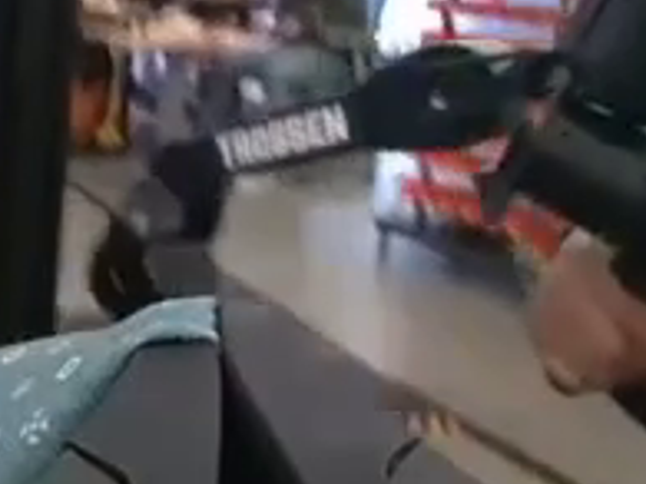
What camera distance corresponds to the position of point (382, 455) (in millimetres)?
74

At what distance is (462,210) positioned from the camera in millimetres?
4101

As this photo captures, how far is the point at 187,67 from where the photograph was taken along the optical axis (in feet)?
15.668

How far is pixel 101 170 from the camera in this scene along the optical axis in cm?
458.0

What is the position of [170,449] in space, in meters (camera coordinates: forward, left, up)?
(0.073, 0.010, -0.014)

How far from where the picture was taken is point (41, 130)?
0.425 metres

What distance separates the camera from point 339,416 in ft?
0.265

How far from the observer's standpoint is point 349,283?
3.773m

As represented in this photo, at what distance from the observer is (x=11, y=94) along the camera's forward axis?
0.416 meters

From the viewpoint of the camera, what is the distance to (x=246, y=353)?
93 millimetres
